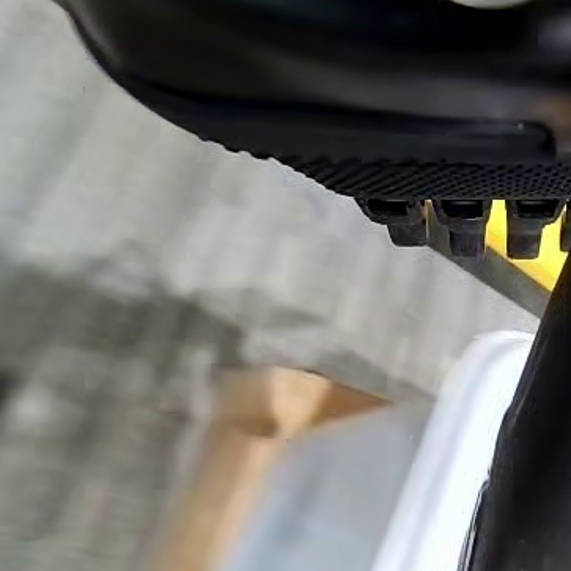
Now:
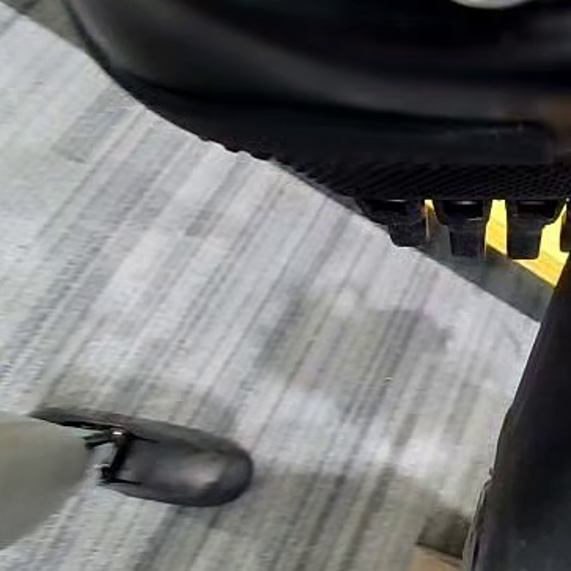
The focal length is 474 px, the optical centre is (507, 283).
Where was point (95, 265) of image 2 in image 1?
out of view
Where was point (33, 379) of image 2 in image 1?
out of view
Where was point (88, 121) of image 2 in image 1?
out of view
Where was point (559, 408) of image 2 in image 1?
on the gripper
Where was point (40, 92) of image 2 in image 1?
out of view
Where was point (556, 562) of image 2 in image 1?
on the gripper
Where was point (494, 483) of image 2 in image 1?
on the gripper
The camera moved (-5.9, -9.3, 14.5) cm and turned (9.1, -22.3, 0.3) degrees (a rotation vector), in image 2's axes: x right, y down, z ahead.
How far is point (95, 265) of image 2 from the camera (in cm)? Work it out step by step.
Match in image 1: out of view, so can't triangulate
Depth by eye ~ 47.9 cm
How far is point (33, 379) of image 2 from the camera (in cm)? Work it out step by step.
Match in image 1: out of view, so can't triangulate
Depth by eye ~ 43.6 cm
